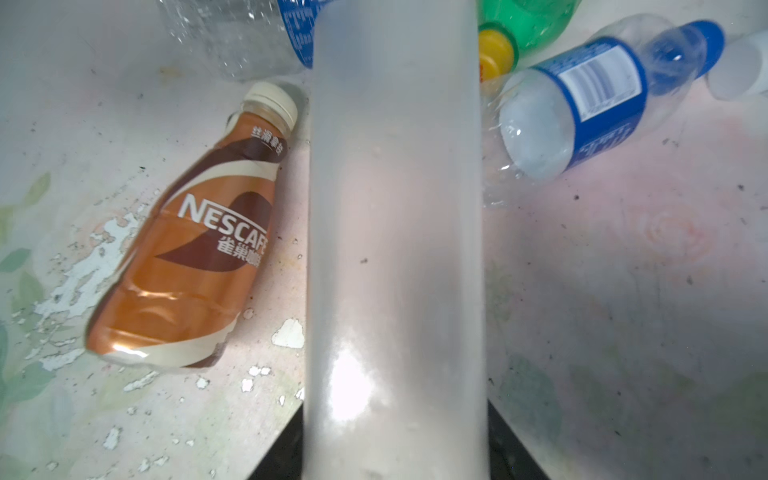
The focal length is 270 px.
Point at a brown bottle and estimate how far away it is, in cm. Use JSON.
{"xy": [164, 319], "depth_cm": 12.2}
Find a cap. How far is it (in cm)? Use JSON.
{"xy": [497, 42], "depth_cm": 15.0}
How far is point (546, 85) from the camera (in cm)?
13.0
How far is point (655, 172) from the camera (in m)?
0.17
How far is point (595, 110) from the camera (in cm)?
12.7
